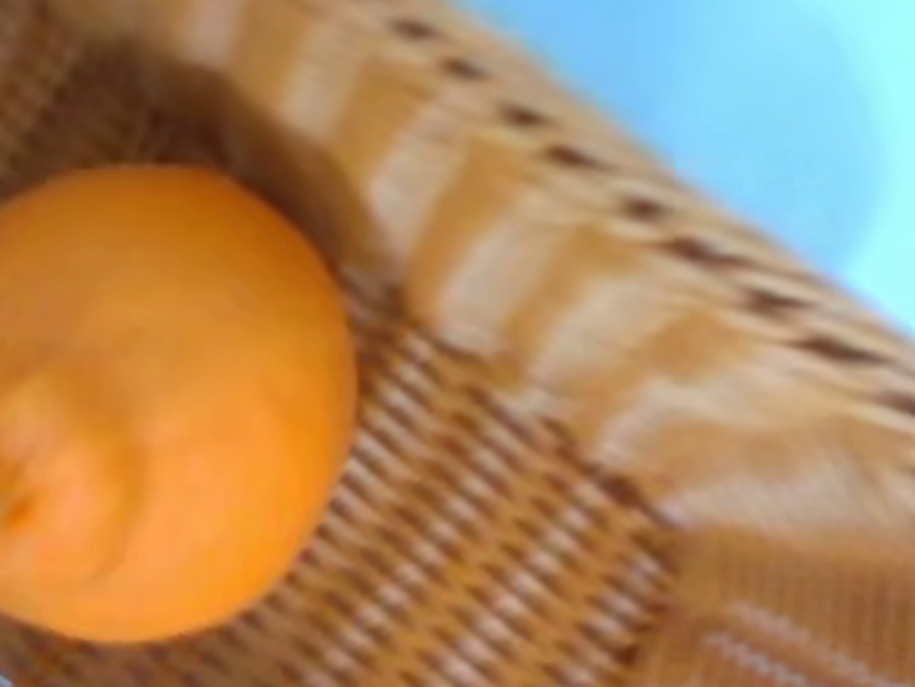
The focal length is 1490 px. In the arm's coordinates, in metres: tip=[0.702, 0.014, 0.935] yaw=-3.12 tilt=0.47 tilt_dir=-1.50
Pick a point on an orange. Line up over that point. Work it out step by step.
Orange: pixel (128, 398)
Spot straight below the gripper: (369, 349)
Offset right in the picture ≈ -0.039 m
Offset up in the picture ≈ -0.003 m
Picture right, in the arm's axes = (cos(yaw), sin(yaw)) = (cos(-3.12), sin(-3.12)) = (-1.000, -0.022)
Picture up, in the arm's axes = (-sin(yaw), cos(yaw)) = (0.022, -1.000)
Move = offset right * picture right + offset up * picture up = -0.039 * (-1.000, -0.022) + (-0.003) * (0.022, -1.000) = (0.039, 0.004) m
Target = tip + move = (0.702, 0.014) + (0.039, 0.004) = (0.741, 0.018) m
Length of the move = sqrt(0.039^2 + 0.004^2) = 0.039 m
Lined up before moving (within 0.02 m)? 0.039 >= 0.02, so no
